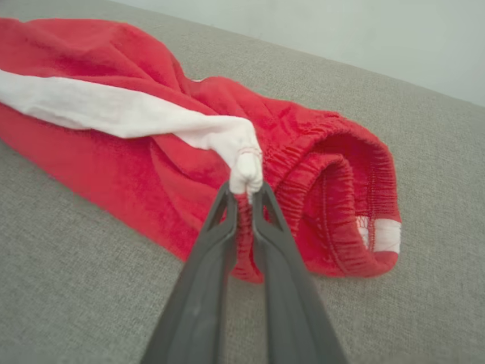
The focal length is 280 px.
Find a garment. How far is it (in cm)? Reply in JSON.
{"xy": [79, 91], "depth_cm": 14.3}
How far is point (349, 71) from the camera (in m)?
0.319
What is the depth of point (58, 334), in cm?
11.7
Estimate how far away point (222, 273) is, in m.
0.066
